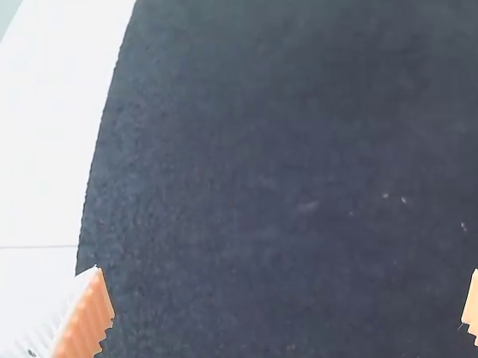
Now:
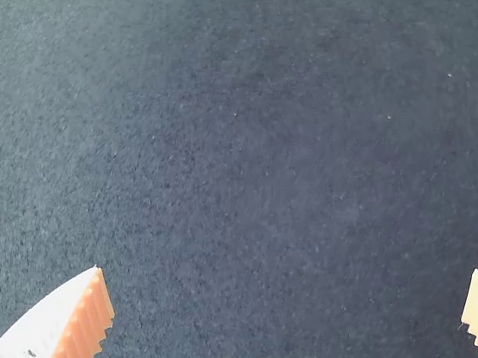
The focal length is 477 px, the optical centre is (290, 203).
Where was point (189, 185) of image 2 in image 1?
[365, 97]
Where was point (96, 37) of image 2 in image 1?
[291, 6]
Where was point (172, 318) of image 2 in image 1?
[352, 167]
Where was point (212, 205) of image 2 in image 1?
[380, 110]
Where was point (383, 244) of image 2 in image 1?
out of view
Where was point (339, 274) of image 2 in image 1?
[455, 157]
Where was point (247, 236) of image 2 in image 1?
[402, 129]
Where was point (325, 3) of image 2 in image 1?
[445, 20]
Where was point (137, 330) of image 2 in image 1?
[325, 171]
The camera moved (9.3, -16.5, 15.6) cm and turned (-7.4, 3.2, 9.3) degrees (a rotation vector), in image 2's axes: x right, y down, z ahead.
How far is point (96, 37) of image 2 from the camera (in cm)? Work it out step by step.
In image 1: (291, 6)
Lens distortion: too large to triangulate
Depth by eye ~ 35.2 cm
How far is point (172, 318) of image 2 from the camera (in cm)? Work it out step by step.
In image 1: (352, 167)
Lens distortion: too large to triangulate
Depth by eye ~ 27.1 cm
